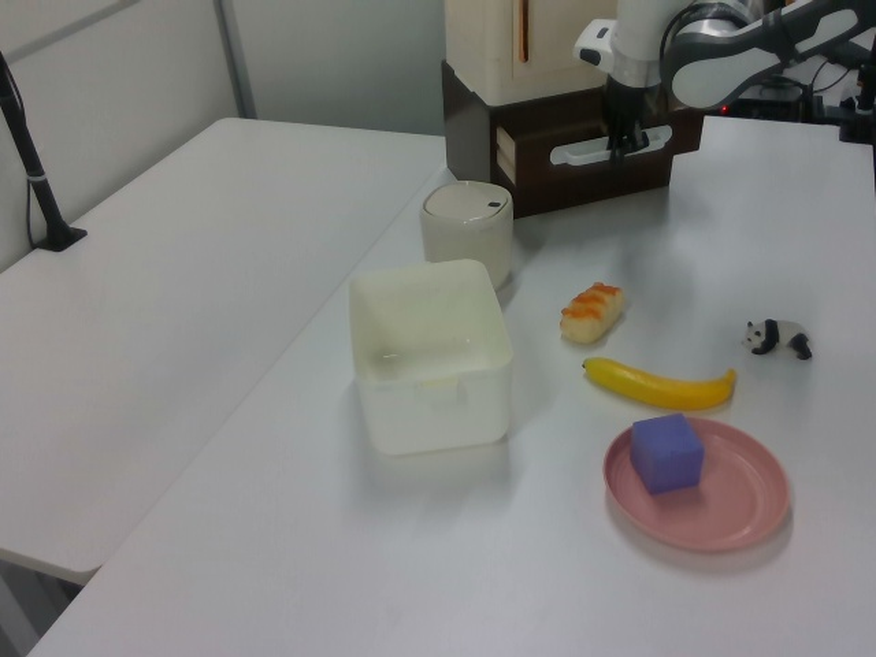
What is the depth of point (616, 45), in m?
1.098
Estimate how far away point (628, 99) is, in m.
1.157
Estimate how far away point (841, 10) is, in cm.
87.8
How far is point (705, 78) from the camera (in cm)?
97.3
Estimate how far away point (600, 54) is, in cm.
112.6
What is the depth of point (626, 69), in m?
1.110
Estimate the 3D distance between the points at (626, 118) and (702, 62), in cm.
24.1
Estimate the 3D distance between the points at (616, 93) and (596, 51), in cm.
6.8
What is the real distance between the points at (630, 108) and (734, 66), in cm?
22.7
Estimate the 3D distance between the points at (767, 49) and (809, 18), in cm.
5.3
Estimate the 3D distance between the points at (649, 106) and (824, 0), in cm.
31.9
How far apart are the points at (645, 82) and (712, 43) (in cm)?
16.6
